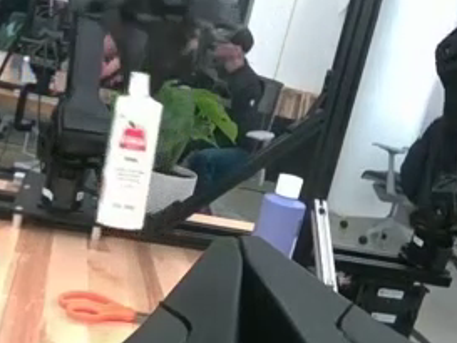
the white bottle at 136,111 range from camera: 56.2 cm
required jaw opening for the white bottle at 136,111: 5.0 cm
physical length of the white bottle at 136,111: 16.5 cm
